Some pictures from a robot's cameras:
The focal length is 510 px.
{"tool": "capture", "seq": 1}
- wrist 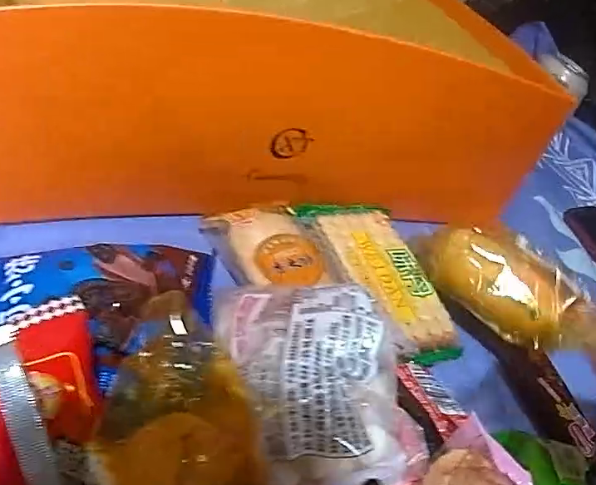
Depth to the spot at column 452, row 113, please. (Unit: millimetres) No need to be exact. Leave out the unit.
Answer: 261
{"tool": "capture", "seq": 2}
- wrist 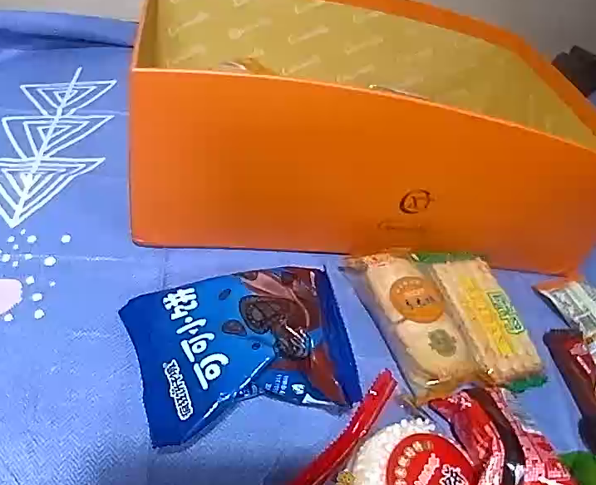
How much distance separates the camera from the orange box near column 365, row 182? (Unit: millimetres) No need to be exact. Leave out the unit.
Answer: 282
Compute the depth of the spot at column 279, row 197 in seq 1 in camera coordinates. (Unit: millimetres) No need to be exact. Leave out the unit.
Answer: 275
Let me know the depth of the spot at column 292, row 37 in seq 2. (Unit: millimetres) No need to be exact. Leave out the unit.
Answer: 430
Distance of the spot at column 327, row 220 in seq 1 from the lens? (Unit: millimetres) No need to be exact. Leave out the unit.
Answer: 272
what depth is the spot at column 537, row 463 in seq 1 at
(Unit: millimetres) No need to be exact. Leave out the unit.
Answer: 187
